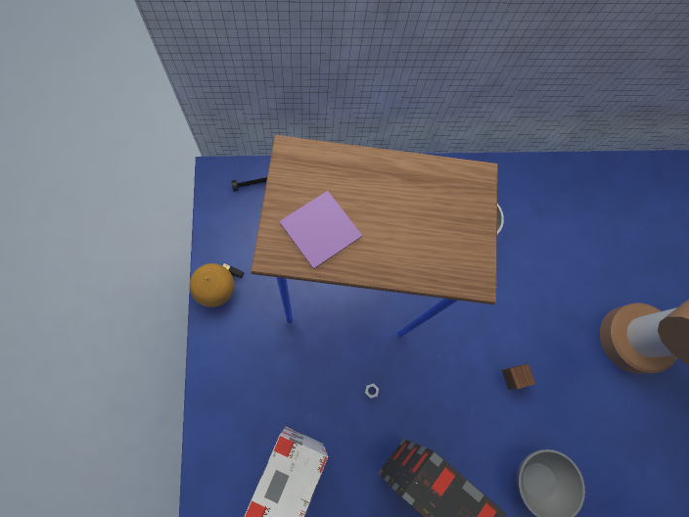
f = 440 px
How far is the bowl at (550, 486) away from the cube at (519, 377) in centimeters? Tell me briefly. Around 16.0cm.
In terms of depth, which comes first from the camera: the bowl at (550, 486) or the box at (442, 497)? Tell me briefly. The box, I think.
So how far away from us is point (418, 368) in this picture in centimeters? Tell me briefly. Roughly 68.8cm from the viewpoint.
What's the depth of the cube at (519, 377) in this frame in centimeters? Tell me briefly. Roughly 66.7cm from the viewpoint.
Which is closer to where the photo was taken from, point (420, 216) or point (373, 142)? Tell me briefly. Point (420, 216), it seems.
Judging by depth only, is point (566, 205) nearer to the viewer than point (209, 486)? no
